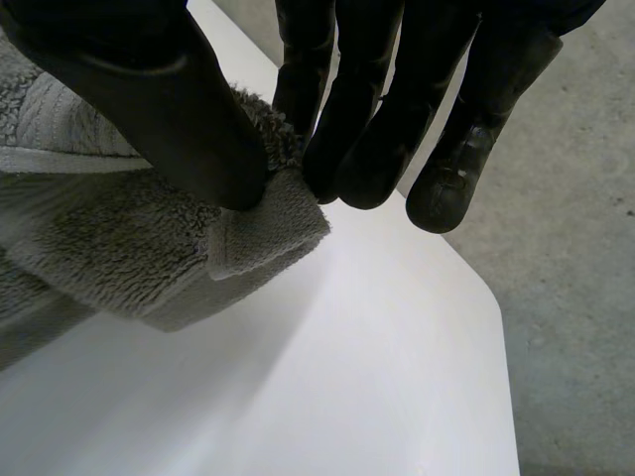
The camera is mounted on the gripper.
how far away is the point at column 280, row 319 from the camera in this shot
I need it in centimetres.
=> 27 cm, roughly.
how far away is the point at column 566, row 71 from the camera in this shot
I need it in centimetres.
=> 48 cm, roughly.
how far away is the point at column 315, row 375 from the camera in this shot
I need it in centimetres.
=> 26 cm, roughly.
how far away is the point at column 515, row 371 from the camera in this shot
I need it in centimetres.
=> 67 cm, roughly.
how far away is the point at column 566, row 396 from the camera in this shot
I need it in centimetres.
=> 65 cm, roughly.
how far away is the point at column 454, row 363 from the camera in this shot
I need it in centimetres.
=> 40 cm, roughly.
